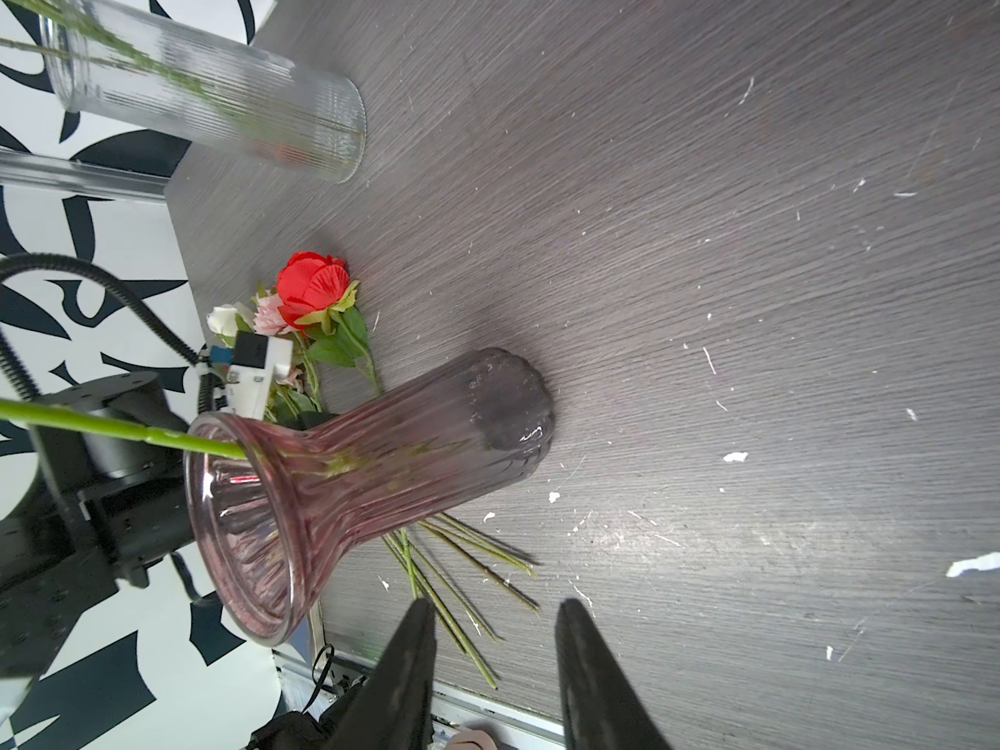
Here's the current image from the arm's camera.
measured fingertip distance to the vase seen at (139, 69): 39 centimeters
TCP approach offset of the red rose: 36 centimeters
the red rose left/right of gripper: left
